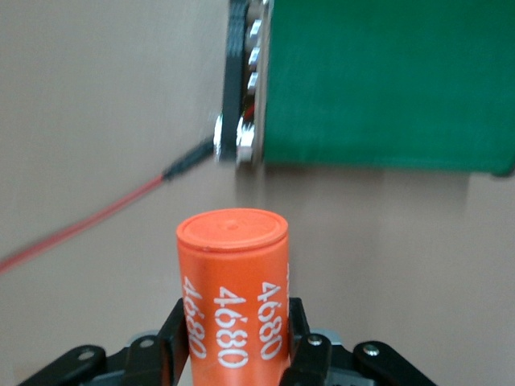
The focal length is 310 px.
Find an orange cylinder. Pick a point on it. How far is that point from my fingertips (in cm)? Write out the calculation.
Where the fingertips would meet: pixel (240, 314), depth ≈ 16.4 cm
Orange cylinder: pixel (233, 249), depth ≈ 10.8 cm
Ahead = object depth - fingertip depth = 10.8 - 16.4 = -5.6 cm
Right of the fingertips ≈ 0.1 cm
Down from the fingertips ≈ -4.4 cm
Total distance = √(ahead² + right² + down²) = √((-5.6)² + 0.1² + (-4.4)²) = 7.1 cm
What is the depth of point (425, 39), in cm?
17.2
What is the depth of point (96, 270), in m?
0.25
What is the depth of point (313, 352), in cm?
10.7
